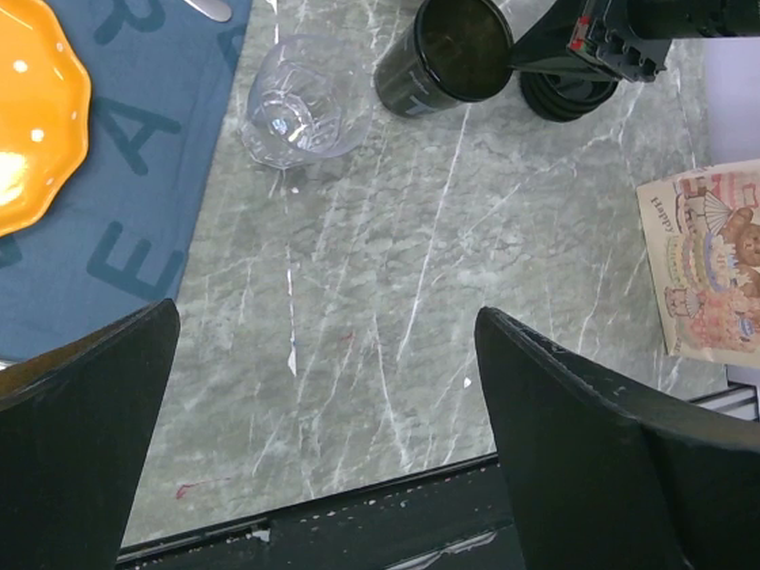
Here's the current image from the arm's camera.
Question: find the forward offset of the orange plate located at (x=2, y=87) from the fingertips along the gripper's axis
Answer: Approx. 21.7 centimetres

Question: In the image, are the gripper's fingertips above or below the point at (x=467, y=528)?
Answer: Above

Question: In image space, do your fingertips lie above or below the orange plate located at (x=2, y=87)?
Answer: Below

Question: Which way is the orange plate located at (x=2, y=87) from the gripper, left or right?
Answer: Left

